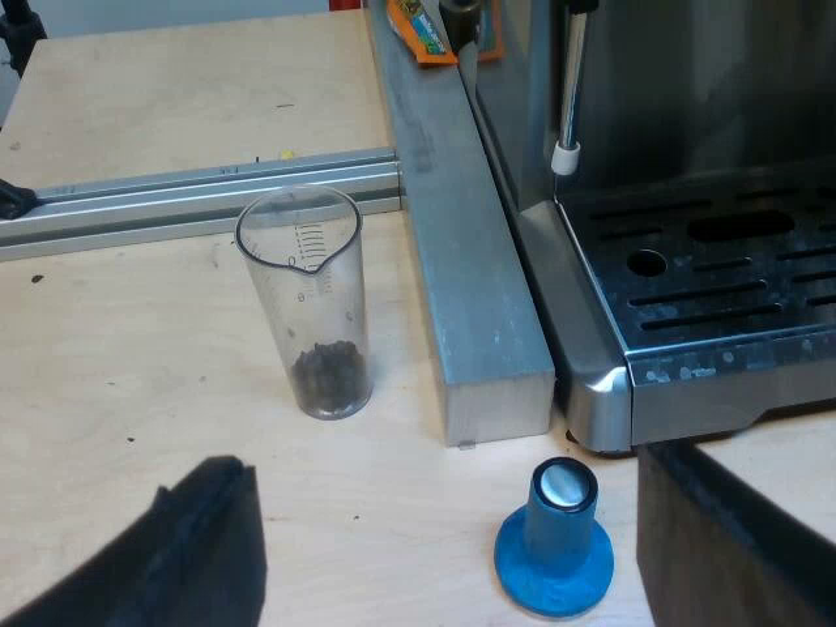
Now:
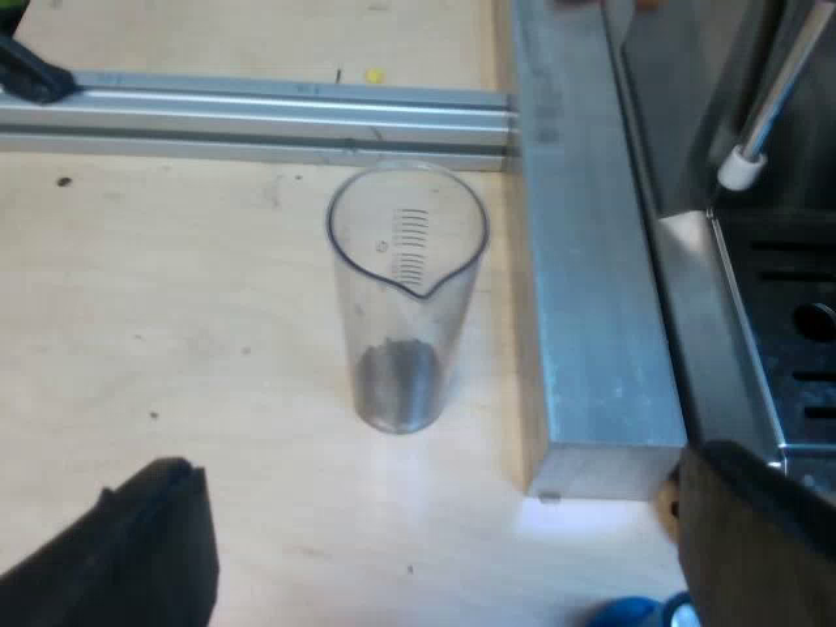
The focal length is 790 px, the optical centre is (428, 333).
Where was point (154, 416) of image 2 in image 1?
[131, 440]
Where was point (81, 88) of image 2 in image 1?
[43, 201]
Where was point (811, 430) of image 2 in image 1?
[648, 338]
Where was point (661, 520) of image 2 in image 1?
[559, 446]
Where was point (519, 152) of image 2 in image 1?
[405, 186]
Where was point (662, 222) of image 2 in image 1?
[522, 215]
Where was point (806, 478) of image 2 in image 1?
[648, 374]
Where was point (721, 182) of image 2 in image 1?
[554, 170]
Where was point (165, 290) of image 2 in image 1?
[130, 345]
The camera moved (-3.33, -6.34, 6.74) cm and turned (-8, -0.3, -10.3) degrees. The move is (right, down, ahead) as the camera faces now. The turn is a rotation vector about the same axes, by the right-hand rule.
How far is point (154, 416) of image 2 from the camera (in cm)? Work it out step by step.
In image 1: (131, 440)
Lens distortion: small
Corrected for the turn = (131, 440) rotated by (8, 0.3, 10.3) degrees = (133, 276)
Disparity in y = 276 − 416 = -140 px
Pixels from centre = 276 − 333 = -57 px
Depth = (focal length × move down − pixels from centre × move ahead) ÷ disparity = (790 × (-6.34) − (-57) × 6.74) ÷ (-140) = (-5008.6 − (-384.18)) ÷ (-140) = -4624.42 ÷ (-140) = 33.0 cm
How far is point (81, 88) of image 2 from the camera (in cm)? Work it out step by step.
In image 1: (43, 201)
Lens distortion: small
Corrected for the turn = (43, 201) rotated by (8, 0.3, 10.3) degrees = (74, 15)
Disparity in y = 15 − 88 = -73 px
Pixels from centre = 15 − 333 = -318 px
Depth = (focal length × move down − pixels from centre × move ahead) ÷ disparity = (790 × (-6.34) − (-318) × 6.74) ÷ (-73) = (-5008.6 − (-2143.32)) ÷ (-73) = -2865.28 ÷ (-73) = 39.3 cm
